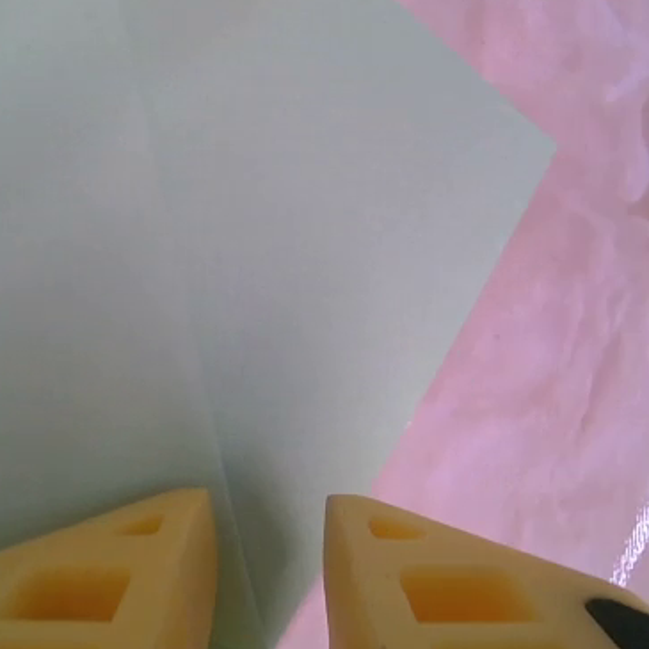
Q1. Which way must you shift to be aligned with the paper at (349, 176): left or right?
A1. right

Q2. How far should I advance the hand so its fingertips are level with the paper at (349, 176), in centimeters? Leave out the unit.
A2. 3.3

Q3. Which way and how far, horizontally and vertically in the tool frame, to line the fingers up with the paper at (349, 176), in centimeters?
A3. right 1.2; up 3.8

